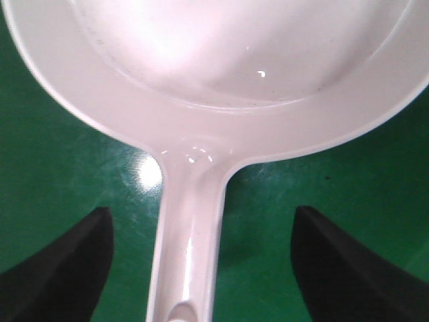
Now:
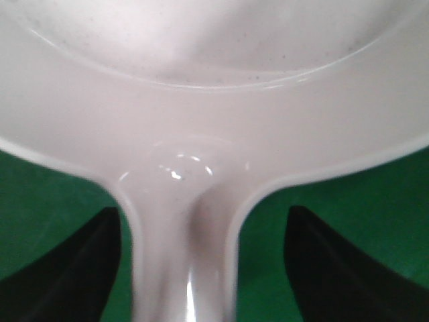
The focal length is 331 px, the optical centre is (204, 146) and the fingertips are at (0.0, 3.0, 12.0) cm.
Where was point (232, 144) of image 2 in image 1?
[225, 142]
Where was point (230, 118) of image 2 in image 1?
[231, 128]
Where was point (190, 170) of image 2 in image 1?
[201, 158]
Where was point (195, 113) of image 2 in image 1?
[208, 123]
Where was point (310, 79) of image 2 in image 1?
[290, 107]
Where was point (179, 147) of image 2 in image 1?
[194, 142]
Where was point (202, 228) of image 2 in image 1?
[203, 190]
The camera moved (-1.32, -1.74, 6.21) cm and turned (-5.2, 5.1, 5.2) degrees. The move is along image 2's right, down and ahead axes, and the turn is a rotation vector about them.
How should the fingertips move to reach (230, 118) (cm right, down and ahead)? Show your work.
Same point in image 1: (231, 128)
Lens distortion: small
Corrected for the turn = (231, 128) rotated by (5.2, -5.1, -5.2) degrees = (198, 97)
Shift in x = 198 − 230 = -32 px
Pixels from centre = 198 − 204 = -6 px
Depth = (focal length × move right − pixels from centre × move ahead) ÷ shift = (331 × (-1.32) − (-6) × 6.21) ÷ (-32) = (-436.92 − (-37.26)) ÷ (-32) = -399.66 ÷ (-32) = 12.5 cm
Right of the camera = (x − centre x) × depth ÷ focal length = (230 − 204) × 12.5 ÷ 331 = 1.0 cm
Down from the camera = (y − centre y) × depth ÷ focal length = (118 − 146) × 12.5 ÷ 331 = -1.1 cm
Offset = (right, down, depth) − fingertips = (1.0, -1.1, 12.5) − (0.0, 3.0, 12.0) = (1.0, -4.1, 0.5) cm
If I closed now, would that point be between the fingertips? no
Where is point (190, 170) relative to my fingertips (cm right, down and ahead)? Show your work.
Same point in image 1: (201, 158)
Lens distortion: small
Corrected for the turn = (201, 158) rotated by (5.2, -5.1, -5.2) degrees = (171, 130)
Shift in y = 130 − 170 = -40 px
Pixels from centre = 130 − 146 = -16 px
Depth = (focal length × move down − pixels from centre × move ahead) ÷ shift = (331 × (-1.74) − (-16) × 6.21) ÷ (-40) = (-575.94 − (-99.36)) ÷ (-40) = -476.58 ÷ (-40) = 11.9 cm
Right of the camera = (x − centre x) × depth ÷ focal length = (190 − 204) × 11.9 ÷ 331 = -0.5 cm
Down from the camera = (y − centre y) × depth ÷ focal length = (170 − 146) × 11.9 ÷ 331 = 0.9 cm
Offset = (right, down, depth) − fingertips = (-0.5, 0.9, 11.9) − (0.0, 3.0, 12.0) = (-0.5, -2.1, -0.1) cm
If I closed now, would that point be between the fingertips? no
